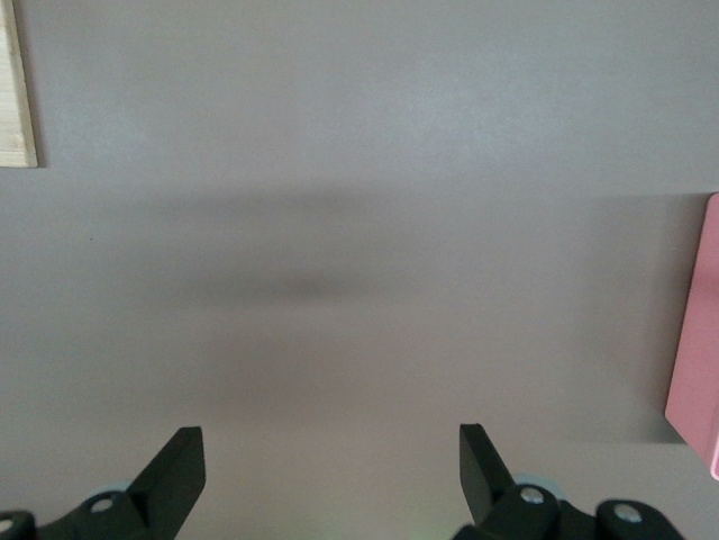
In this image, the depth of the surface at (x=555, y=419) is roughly 23.1in.
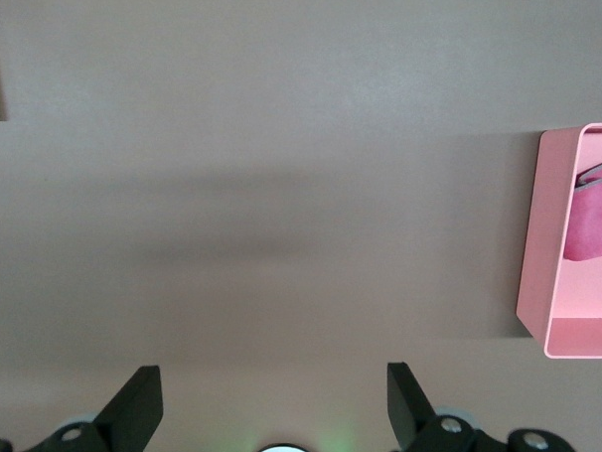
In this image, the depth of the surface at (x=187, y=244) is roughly 24.4in.
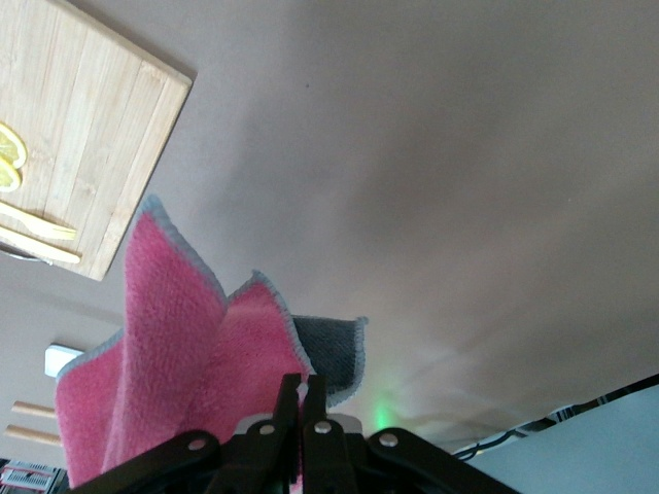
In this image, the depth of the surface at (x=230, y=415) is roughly 6.3in.
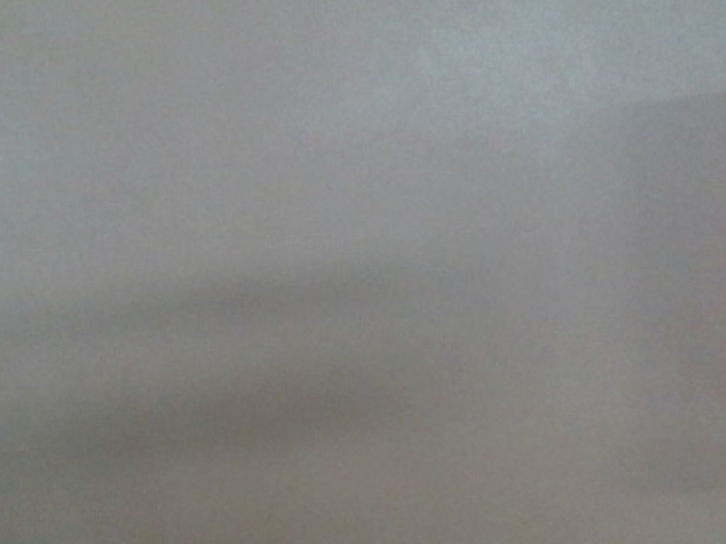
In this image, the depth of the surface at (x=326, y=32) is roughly 24.2in.
